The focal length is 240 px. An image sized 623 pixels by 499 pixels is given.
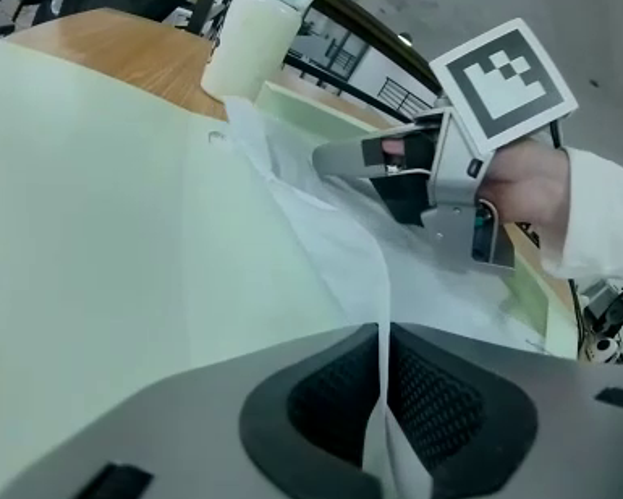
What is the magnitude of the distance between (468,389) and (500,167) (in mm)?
117

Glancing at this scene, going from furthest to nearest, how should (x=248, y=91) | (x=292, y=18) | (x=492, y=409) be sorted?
(x=248, y=91)
(x=292, y=18)
(x=492, y=409)

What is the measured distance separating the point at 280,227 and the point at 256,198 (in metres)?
0.03

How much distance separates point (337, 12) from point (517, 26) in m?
0.68

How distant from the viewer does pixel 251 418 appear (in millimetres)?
56

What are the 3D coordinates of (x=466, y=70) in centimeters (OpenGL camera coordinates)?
(8.0, 9.6, -9.2)

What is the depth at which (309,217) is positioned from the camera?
0.18 meters

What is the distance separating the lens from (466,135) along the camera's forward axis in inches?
4.06

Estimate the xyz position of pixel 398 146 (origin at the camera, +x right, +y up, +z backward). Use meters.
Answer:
(0.058, 0.070, -0.149)

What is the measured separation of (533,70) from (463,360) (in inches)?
5.64

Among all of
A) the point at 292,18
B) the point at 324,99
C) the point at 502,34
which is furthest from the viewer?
the point at 324,99

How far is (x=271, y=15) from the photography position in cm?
19.1

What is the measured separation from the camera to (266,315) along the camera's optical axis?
5.15 inches

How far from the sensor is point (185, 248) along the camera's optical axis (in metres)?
0.13

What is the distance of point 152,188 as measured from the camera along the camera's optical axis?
14.4 cm

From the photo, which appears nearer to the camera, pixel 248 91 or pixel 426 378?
pixel 426 378

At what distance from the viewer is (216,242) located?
5.73 inches

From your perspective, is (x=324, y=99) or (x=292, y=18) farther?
(x=324, y=99)

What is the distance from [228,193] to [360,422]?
0.16 metres

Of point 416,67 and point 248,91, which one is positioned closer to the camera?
point 248,91

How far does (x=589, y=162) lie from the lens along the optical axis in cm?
7.6

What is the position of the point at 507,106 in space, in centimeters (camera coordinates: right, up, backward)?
(9.8, 7.2, -8.6)

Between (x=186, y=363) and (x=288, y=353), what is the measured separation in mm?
49
